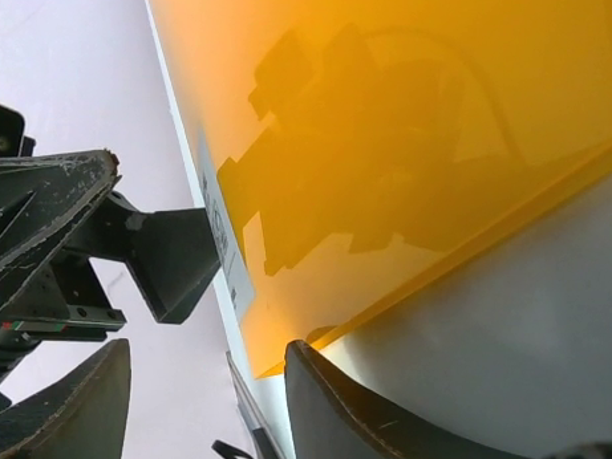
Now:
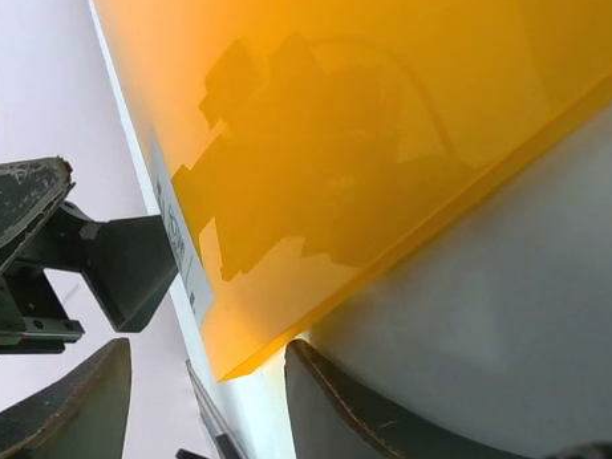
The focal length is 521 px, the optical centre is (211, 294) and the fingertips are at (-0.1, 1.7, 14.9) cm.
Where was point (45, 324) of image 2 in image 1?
[89, 312]
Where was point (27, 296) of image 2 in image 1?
[72, 284]
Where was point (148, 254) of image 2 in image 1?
[191, 246]
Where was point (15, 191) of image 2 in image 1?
[63, 182]
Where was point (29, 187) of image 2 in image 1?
[77, 179]
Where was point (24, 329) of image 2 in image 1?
[68, 317]
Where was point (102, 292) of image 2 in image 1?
[145, 283]
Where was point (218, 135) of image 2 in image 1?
[266, 127]
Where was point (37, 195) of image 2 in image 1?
[84, 187]
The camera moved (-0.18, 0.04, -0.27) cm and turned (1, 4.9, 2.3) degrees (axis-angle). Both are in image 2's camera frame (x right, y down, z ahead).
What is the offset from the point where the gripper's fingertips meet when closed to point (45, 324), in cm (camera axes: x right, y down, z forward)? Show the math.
In image 1: (89, 312)
Lens distortion: small
With the camera's turn undone = (89, 312) rotated by (-1, -4.9, -2.3) degrees = (42, 328)
Parallax in y = 328 - 324 = 4 px, too small to triangulate
Depth by eye ≈ 26.1 cm
Right of the camera = (x - centre x) × depth / focal length = (45 - 211) × 26.1 / 521 = -8.3 cm
Down from the camera = (y - centre y) × depth / focal length = (324 - 294) × 26.1 / 521 = 1.5 cm
Offset = (right, down, depth) - fingertips = (-8.3, 1.5, 26.1) - (-0.1, 1.7, 14.9) = (-8.2, -0.2, 11.2) cm
Between the fingers? no
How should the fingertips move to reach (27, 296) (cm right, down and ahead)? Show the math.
In image 1: (72, 284)
Lens distortion: small
With the camera's turn undone = (72, 284) rotated by (-1, -4.9, -2.3) degrees = (23, 300)
Parallax in x = 23 - 27 = -4 px, too small to triangulate
Depth by eye ≈ 27.3 cm
Right of the camera = (x - centre x) × depth / focal length = (27 - 211) × 27.3 / 521 = -9.6 cm
Down from the camera = (y - centre y) × depth / focal length = (296 - 294) × 27.3 / 521 = 0.1 cm
Offset = (right, down, depth) - fingertips = (-9.6, 0.1, 27.3) - (-0.1, 1.7, 14.9) = (-9.5, -1.6, 12.4) cm
Between the fingers? no
